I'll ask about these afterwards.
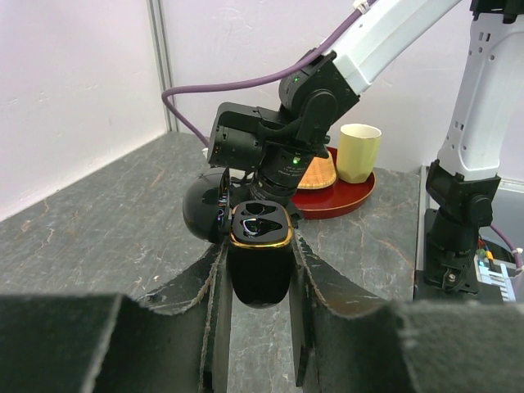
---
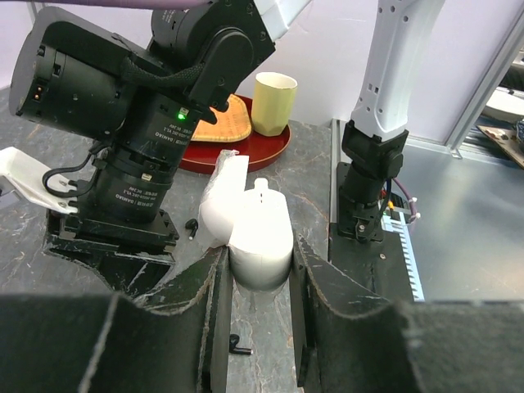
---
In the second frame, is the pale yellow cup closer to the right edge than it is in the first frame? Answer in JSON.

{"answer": "no"}

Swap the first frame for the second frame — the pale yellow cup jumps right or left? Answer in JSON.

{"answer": "left"}

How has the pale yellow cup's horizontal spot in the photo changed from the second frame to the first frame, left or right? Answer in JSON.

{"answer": "right"}

